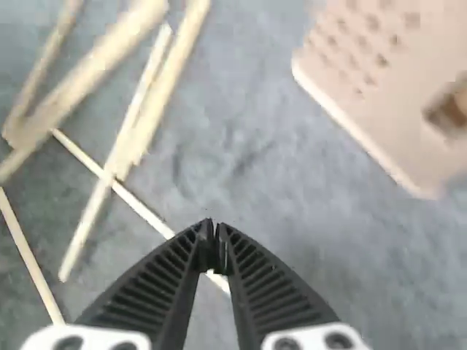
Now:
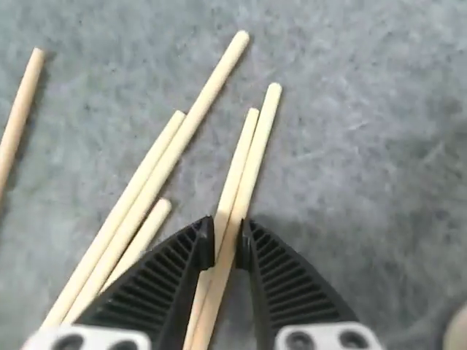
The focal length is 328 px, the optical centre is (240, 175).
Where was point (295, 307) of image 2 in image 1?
on the gripper
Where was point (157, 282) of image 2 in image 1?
on the gripper
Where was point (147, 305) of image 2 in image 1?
on the gripper
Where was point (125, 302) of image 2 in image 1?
on the gripper
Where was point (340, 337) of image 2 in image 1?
on the gripper
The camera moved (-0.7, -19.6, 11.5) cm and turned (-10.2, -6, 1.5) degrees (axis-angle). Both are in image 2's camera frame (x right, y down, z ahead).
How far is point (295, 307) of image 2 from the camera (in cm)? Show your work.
Same point in image 1: it moves with the camera, so can't triangulate
Depth ~ 8.5 cm
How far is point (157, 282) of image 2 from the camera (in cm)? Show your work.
Same point in image 1: it moves with the camera, so can't triangulate
Depth ~ 9.3 cm
